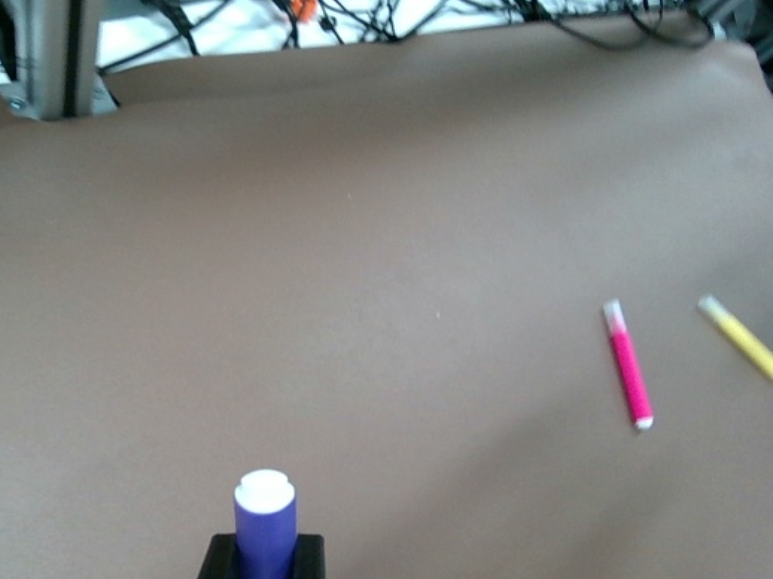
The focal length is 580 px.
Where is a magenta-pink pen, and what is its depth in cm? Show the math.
Location: (635, 390)
Endpoints: (610, 301), (646, 430)
Span in pixels = √((646 - 610)² + (430 - 301)²) = 134 px
Physical span ≈ 13.9 cm
Depth = focal length · physical span / span in pixels = 580 · 13.9 / 134 = 60.2 cm
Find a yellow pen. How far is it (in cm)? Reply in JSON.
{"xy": [751, 346], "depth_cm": 68.2}
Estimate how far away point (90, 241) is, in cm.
40.1
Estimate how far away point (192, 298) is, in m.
0.42
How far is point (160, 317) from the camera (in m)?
0.40
